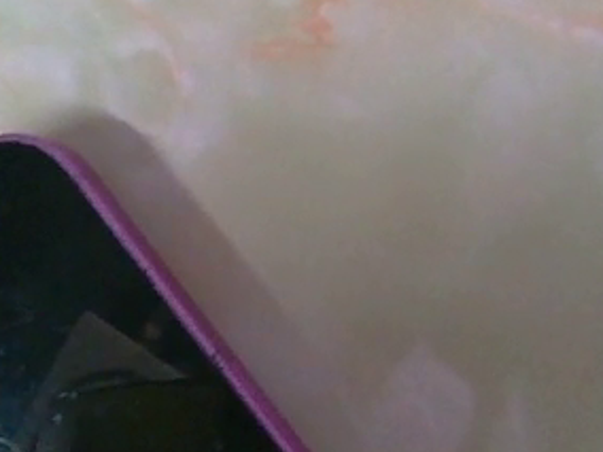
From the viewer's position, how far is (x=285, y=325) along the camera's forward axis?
12.0 cm

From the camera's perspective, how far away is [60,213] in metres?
0.113

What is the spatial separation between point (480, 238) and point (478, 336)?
14 millimetres

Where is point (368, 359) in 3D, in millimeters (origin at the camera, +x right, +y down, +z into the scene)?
(10, 19, 117)

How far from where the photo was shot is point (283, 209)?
12.0 centimetres

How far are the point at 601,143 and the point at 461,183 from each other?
0.020 m

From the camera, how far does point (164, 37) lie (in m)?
0.125

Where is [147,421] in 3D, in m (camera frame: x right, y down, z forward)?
(-0.020, 0.026, 0.110)

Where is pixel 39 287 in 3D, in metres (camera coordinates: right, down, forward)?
(-0.035, 0.008, 0.113)

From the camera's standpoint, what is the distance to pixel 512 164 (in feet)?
0.378

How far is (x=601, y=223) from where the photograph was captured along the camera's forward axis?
0.113 metres

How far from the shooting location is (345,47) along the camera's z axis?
12.0 cm

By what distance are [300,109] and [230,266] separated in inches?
0.99

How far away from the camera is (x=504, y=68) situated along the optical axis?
11.6 cm

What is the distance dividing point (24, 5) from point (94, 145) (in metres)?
0.025

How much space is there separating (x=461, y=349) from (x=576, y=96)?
0.039 m

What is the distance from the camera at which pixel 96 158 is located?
4.95 inches

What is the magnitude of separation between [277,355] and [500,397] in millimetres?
32
